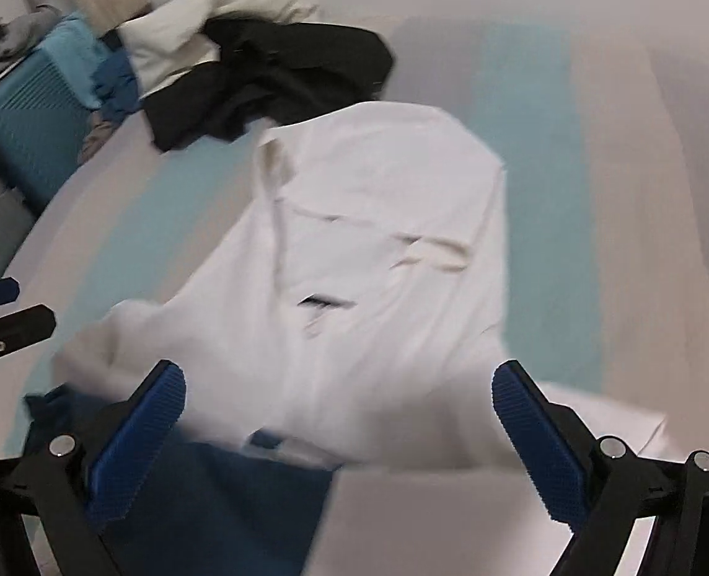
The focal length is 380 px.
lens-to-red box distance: red box not visible
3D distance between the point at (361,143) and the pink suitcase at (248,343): not visible
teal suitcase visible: yes
